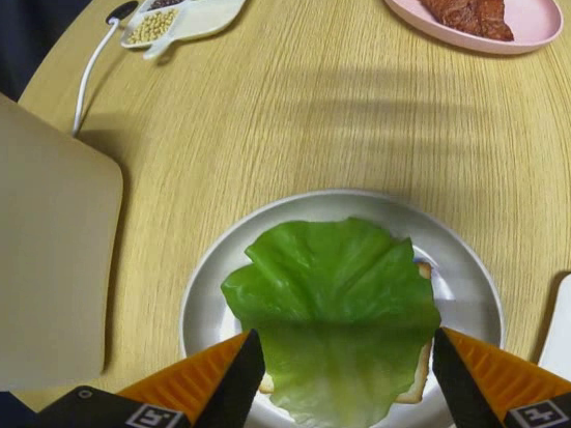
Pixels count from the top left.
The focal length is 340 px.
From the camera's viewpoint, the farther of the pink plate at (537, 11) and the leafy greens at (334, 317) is the pink plate.
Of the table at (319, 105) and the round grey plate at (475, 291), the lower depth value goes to the round grey plate.
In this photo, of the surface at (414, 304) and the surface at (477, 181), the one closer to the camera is the surface at (414, 304).
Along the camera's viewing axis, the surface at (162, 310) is 243 mm out.
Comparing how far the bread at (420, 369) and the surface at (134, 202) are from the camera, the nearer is the bread at (420, 369).
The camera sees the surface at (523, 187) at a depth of 208 mm.
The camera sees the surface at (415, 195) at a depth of 225 mm.
